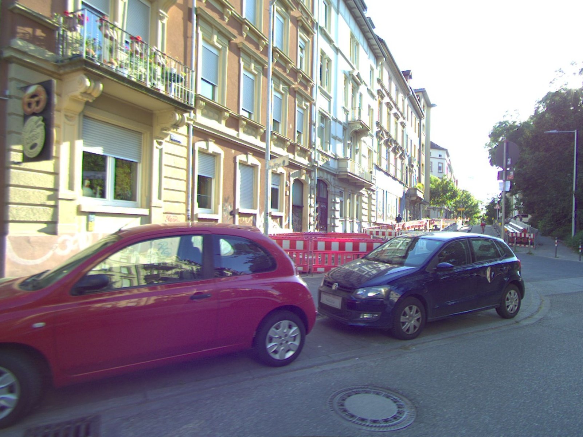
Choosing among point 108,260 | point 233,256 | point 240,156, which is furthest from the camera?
point 240,156

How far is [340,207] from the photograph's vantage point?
23.7 meters

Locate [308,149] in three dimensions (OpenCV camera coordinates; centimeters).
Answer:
(90, -347, 1871)

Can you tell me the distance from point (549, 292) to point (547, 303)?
154cm

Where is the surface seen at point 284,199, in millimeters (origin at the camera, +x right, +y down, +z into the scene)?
(-314, -838, 16678)

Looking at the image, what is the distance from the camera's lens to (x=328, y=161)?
21312 millimetres

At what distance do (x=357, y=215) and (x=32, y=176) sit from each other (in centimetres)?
2171

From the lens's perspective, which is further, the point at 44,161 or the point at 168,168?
the point at 168,168

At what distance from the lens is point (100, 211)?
8728mm

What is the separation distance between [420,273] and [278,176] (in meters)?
11.9

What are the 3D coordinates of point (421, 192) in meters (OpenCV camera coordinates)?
(20.06, -3.84, 53.89)

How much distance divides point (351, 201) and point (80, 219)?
62.2ft

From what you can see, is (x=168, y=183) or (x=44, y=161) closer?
(x=44, y=161)

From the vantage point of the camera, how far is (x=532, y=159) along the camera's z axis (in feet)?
86.3

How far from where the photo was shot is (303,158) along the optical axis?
18276 millimetres

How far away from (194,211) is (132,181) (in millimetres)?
2089

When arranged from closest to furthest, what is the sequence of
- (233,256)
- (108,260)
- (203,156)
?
(108,260), (233,256), (203,156)

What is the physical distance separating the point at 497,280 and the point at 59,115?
9148mm

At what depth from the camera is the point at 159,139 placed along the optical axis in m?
10.2

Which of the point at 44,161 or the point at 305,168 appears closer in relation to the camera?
the point at 44,161

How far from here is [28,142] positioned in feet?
22.9

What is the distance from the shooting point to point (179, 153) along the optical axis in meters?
10.8

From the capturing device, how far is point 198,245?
3746 millimetres
